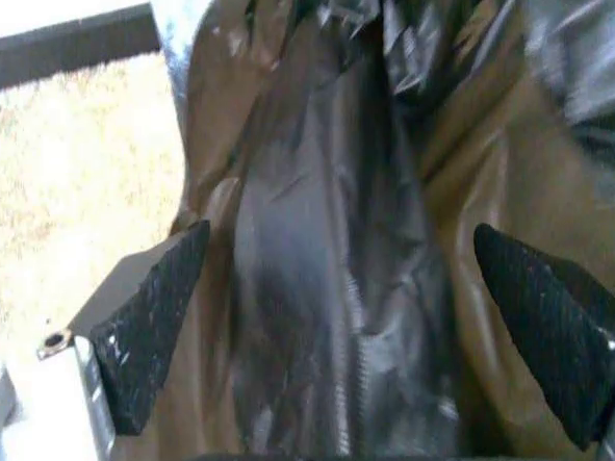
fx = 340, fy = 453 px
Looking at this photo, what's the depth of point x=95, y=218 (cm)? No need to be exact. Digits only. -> 37
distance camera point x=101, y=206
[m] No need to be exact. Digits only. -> 0.38
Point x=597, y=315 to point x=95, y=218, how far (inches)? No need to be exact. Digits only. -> 17
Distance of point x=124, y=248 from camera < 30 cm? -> No
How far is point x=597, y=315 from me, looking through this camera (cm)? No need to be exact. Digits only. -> 7
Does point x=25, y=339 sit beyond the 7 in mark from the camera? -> Yes
